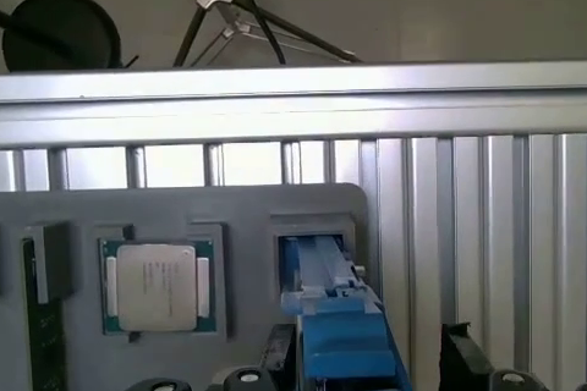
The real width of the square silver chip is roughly 3.7 cm.
